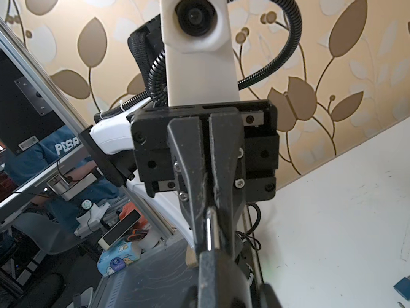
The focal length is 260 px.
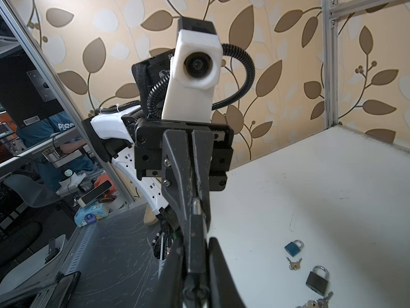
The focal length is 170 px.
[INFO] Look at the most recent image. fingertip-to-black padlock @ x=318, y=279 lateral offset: right: 25.4 centimetres
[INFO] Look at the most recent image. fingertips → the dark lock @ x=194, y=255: 2.0 centimetres
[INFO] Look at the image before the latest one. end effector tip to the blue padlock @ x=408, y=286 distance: 44.2 centimetres
